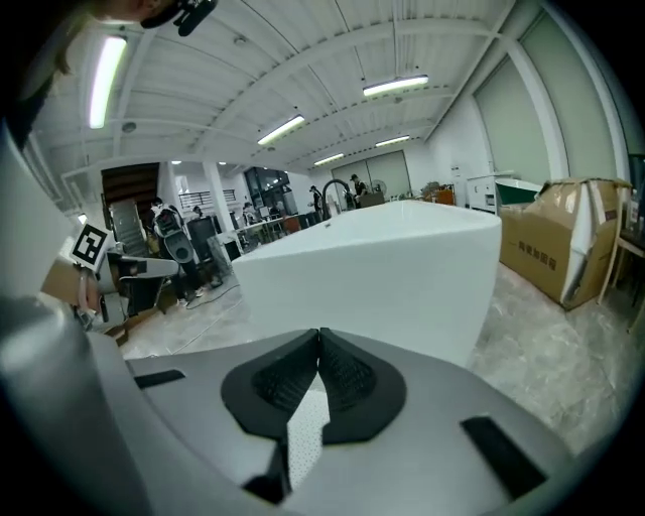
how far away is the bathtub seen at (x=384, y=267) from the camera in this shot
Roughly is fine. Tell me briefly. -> About 0.3m.
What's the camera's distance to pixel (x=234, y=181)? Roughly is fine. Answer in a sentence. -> That's 5.5m.
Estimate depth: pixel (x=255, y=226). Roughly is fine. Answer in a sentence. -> I'd say 3.4m.
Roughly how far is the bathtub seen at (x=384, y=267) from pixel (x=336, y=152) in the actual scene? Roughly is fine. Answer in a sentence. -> My estimate is 6.0m.
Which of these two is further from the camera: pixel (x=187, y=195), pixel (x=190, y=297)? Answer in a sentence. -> Pixel (x=187, y=195) is farther.
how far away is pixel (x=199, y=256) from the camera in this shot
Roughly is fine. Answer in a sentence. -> It's about 2.7m away.
